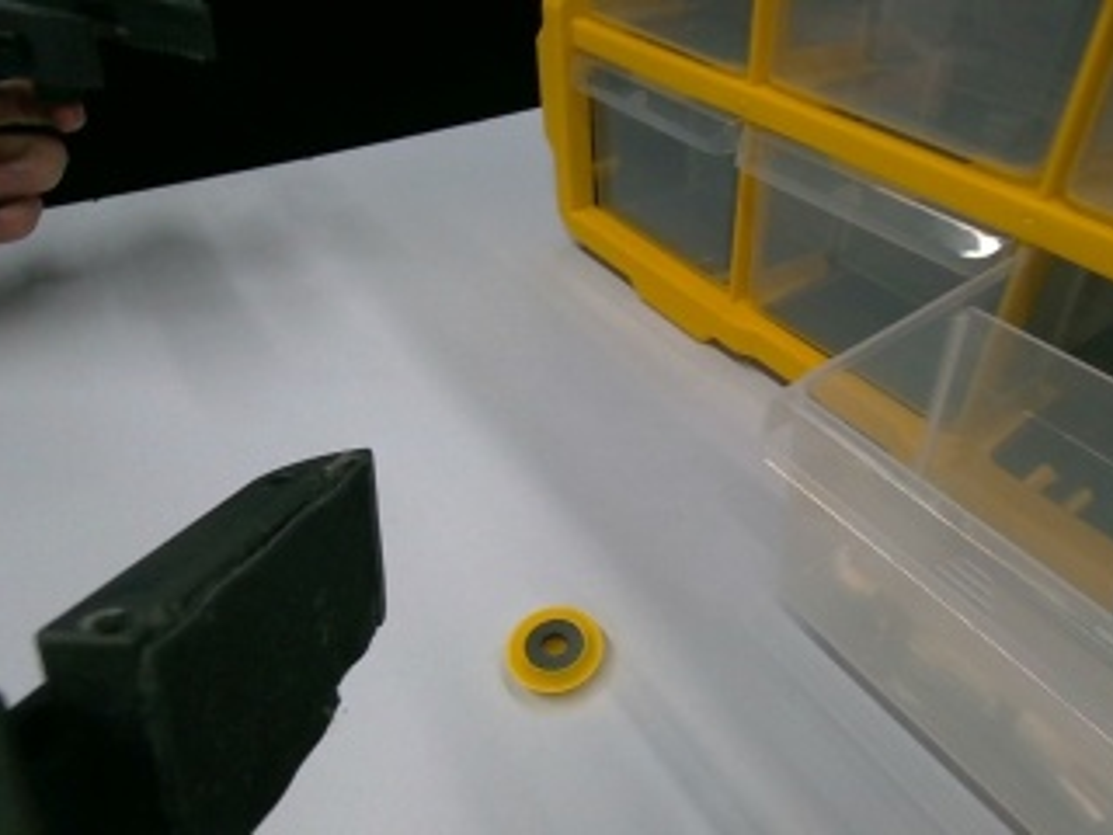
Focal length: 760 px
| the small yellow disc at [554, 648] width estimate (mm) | 29 |
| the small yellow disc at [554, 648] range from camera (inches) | 9 |
